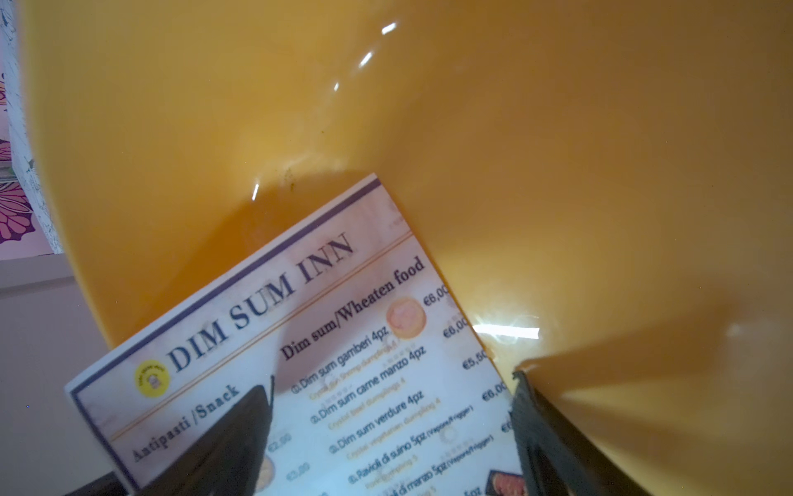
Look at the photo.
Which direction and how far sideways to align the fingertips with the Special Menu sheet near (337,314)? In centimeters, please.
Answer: Left by 2.0 cm.
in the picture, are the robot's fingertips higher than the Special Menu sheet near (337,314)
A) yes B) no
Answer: B
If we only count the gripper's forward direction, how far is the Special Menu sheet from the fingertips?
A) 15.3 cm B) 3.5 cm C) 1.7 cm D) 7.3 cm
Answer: C
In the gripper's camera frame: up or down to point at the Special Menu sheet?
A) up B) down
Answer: A
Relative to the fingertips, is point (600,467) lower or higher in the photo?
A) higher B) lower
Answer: B
